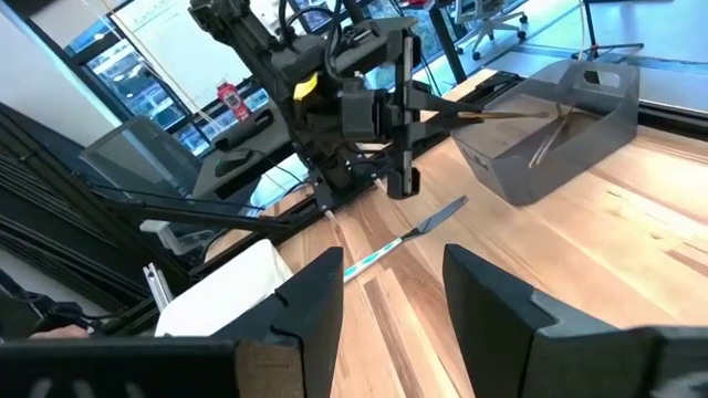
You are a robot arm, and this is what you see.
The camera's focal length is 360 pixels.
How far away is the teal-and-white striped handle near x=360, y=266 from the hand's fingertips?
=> About 40.9 centimeters straight-line.
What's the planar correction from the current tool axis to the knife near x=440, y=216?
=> To line the gripper up with the knife near x=440, y=216 in its own frame, it should move 10.1 centimeters right and 14.5 centimeters down.
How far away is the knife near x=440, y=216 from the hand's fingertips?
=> About 41.2 centimeters straight-line.
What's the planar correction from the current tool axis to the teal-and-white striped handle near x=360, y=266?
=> The gripper should go 1.3 centimeters left and 21.3 centimeters down.
